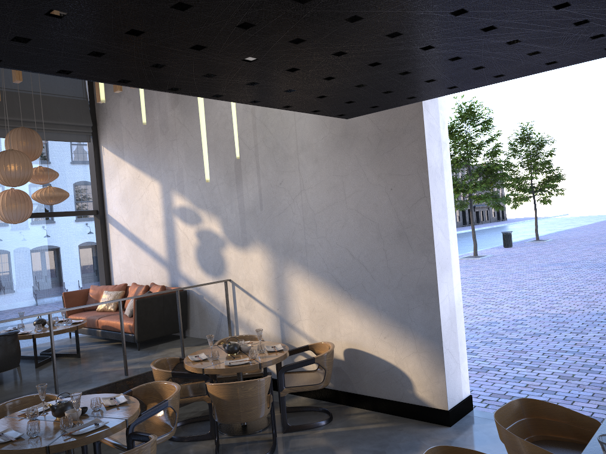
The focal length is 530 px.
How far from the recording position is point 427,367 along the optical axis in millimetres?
5186

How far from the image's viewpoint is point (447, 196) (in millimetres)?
5310

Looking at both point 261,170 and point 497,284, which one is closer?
point 261,170

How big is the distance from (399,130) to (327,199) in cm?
114

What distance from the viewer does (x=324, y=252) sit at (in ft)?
19.5

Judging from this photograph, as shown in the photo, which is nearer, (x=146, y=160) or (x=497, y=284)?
(x=146, y=160)

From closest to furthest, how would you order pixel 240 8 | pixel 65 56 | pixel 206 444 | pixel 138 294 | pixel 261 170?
pixel 240 8
pixel 65 56
pixel 206 444
pixel 261 170
pixel 138 294

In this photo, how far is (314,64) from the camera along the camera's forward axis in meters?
0.78

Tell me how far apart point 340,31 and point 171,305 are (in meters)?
7.15

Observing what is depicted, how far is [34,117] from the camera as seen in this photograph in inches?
326

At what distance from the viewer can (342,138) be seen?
5682 millimetres

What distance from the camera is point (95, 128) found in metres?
9.06

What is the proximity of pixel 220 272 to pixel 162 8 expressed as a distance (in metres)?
6.76

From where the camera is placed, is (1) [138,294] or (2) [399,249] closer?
(2) [399,249]

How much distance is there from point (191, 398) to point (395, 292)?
230 centimetres

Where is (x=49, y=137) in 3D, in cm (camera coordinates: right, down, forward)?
(-408, -144, 851)

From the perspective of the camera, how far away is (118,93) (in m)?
8.56

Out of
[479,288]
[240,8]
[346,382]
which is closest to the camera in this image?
[240,8]

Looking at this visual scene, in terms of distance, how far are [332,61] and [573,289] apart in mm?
13248

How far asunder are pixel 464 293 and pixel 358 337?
8.21 meters

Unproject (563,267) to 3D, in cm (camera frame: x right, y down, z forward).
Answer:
(809, 127, 1643)

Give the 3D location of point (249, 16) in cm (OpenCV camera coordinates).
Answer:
(-6, -23, 58)

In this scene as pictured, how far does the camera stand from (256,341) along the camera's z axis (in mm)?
6036
